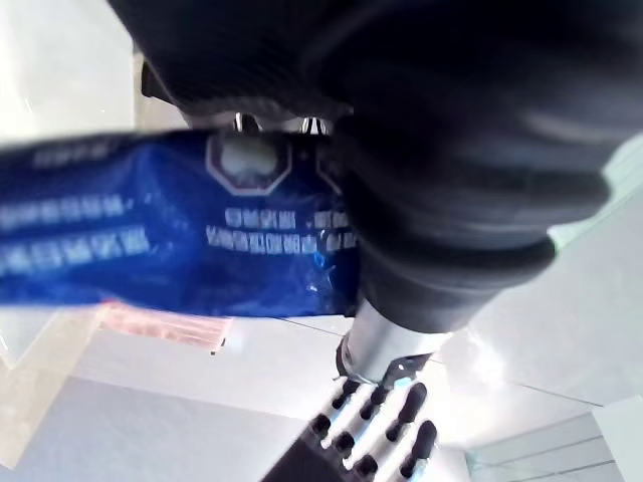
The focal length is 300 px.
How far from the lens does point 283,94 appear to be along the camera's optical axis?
6.7 centimetres

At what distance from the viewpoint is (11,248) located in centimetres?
6.5

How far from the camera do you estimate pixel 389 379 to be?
0.427ft

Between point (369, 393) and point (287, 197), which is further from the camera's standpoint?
point (369, 393)

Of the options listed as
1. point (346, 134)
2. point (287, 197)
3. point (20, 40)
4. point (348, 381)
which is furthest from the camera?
point (20, 40)

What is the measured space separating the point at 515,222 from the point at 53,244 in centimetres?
9.7

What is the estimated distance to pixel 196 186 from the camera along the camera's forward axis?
0.071 meters

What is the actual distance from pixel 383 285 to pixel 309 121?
51 mm

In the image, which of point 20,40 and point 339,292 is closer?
point 339,292

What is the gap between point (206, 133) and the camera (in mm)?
71

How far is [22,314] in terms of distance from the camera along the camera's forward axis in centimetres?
35.2

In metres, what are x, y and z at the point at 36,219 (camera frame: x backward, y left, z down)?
(-0.065, 0.064, -0.008)

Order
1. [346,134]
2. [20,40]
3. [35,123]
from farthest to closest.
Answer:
1. [35,123]
2. [20,40]
3. [346,134]

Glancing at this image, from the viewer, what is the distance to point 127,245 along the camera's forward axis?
0.070 m

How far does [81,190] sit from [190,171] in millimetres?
23

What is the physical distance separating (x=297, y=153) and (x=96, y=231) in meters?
0.051

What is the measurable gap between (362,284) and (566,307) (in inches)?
40.09

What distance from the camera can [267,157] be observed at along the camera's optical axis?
0.261 feet

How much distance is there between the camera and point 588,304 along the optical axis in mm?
844

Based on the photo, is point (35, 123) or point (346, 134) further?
point (35, 123)

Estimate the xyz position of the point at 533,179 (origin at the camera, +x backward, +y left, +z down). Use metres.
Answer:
(-0.049, -0.033, -0.012)

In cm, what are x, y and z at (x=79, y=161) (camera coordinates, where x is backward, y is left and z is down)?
(-6.5, 5.5, -2.0)

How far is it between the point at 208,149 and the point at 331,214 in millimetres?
37
